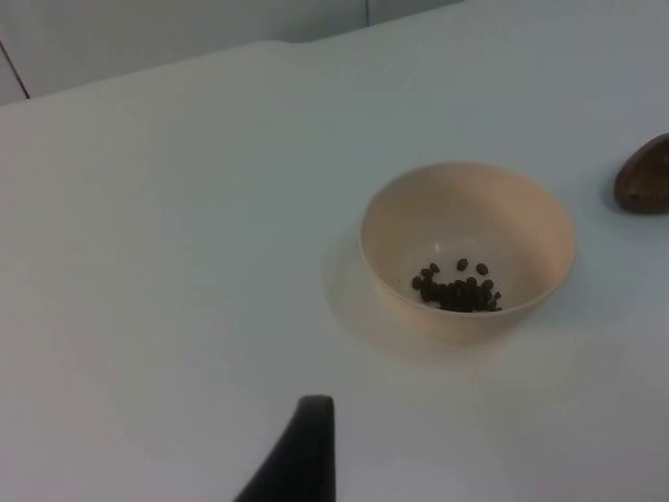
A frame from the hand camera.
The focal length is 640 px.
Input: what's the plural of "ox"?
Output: oxen
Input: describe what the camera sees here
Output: A pale peach bowl holding some small dark bean-like pieces sits on a white surface, with a brown rounded object at the right edge and a black gripper tip at the bottom.
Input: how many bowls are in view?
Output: just one
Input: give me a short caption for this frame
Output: Dark beans in a pale bowl
Input: Does the bowl near (470, 204) stretch wider than 7 cm? (Y/N)
Output: Y
Input: Next, the distance between the bowl near (470, 204) and the beans near (457, 290). Answer in centimeters. Leave out the unit.
Output: 6.9
